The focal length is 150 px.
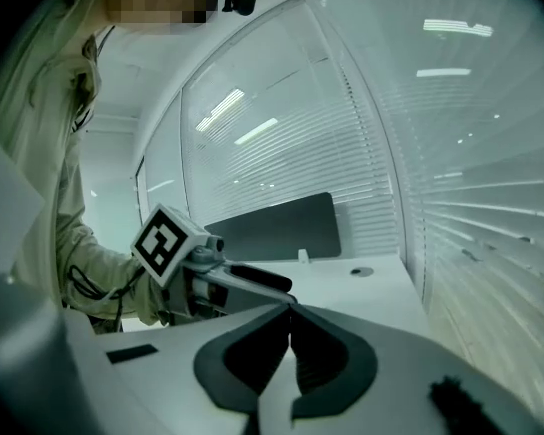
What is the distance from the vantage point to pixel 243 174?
0.711 m

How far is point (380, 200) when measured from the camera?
0.423m

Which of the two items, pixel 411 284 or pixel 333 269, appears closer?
pixel 411 284

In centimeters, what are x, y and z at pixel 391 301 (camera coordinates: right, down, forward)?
(23.4, 16.6, 21.8)

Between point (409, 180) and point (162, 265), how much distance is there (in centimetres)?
58.5

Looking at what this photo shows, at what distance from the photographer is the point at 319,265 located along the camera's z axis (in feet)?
1.661

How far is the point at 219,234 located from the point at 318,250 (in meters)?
0.561

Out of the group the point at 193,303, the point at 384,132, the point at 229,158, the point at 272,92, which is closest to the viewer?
the point at 193,303

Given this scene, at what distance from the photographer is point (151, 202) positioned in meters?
1.493

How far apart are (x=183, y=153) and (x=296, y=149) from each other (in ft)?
2.886

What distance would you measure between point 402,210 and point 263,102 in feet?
2.356

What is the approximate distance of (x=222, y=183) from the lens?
0.796 meters

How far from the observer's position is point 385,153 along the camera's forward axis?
39.1 cm

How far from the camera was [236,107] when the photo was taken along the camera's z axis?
69.5 cm

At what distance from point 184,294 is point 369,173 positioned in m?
0.557

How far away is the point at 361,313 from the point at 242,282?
0.243 meters

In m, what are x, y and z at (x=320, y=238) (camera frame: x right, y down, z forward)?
(0.176, 0.076, 0.526)

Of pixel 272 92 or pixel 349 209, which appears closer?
pixel 349 209

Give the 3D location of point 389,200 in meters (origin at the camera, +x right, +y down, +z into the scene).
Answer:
(0.380, -0.062, 0.407)

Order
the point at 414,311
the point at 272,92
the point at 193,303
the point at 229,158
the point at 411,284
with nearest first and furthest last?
the point at 193,303 < the point at 414,311 < the point at 411,284 < the point at 272,92 < the point at 229,158

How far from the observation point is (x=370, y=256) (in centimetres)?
45.2

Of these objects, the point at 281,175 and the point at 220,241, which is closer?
the point at 220,241

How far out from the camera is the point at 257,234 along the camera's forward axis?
0.686 meters
